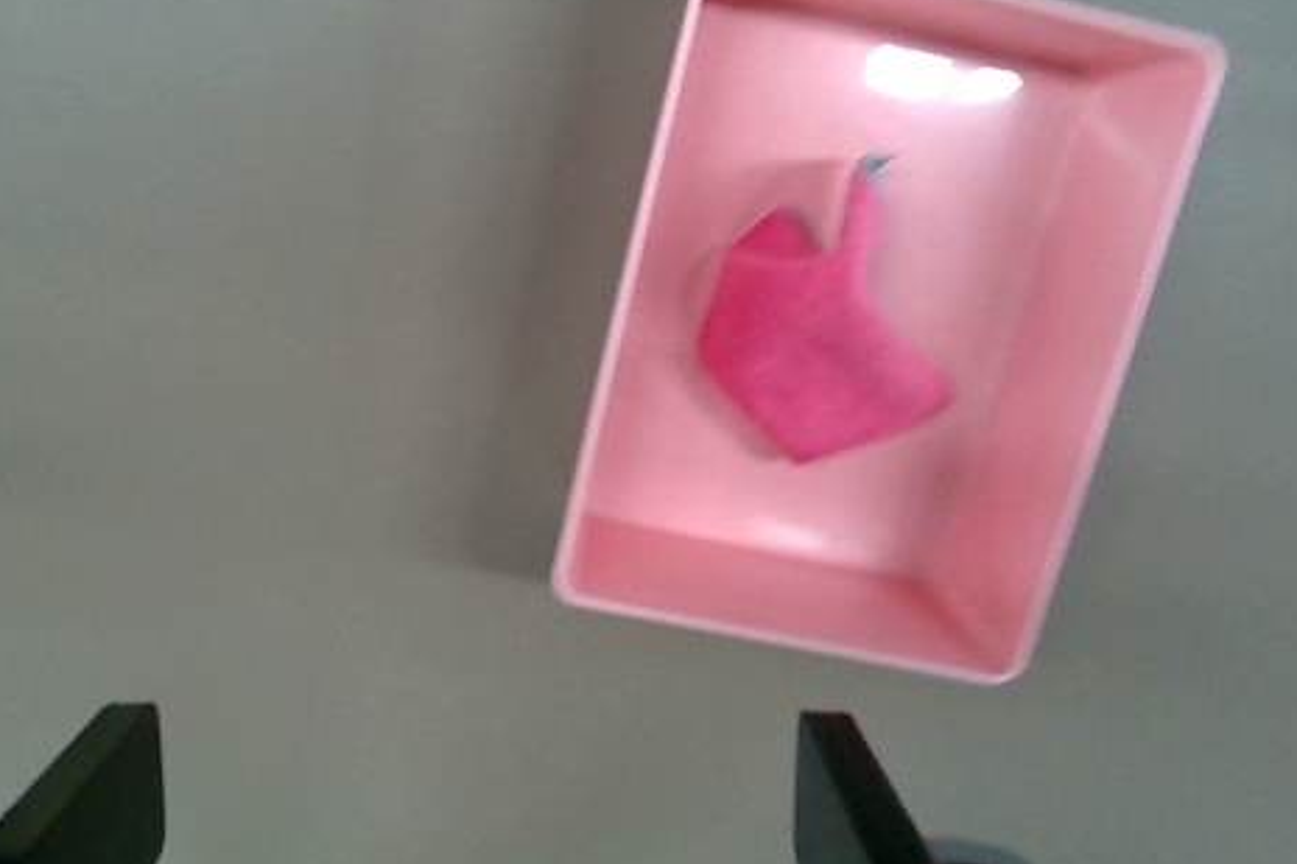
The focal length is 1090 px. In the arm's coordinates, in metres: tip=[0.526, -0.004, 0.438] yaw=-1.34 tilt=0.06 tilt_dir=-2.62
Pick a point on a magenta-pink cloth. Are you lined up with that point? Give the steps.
Magenta-pink cloth: pixel (798, 345)
Spot straight below the gripper: (518, 312)
Error right in the image ≈ 0.138 m
Error up in the image ≈ -0.008 m
Image right, in the arm's axes = (cos(yaw), sin(yaw)) = (cos(-1.34), sin(-1.34)) = (0.229, -0.973)
Image up, in the arm's axes = (-sin(yaw), cos(yaw)) = (0.973, 0.229)
Move = error right × image right + error up × image up = 0.138 × (0.229, -0.973) + (-0.008) × (0.973, 0.229) = (0.024, -0.136) m
Goal = tip + move = (0.526, -0.004) + (0.024, -0.136) = (0.550, -0.140) m
Length of the move = √(0.024² + (-0.136)²) = 0.138 m
Lined up (within 0.02 m)? 0.138 ≥ 0.02, so no
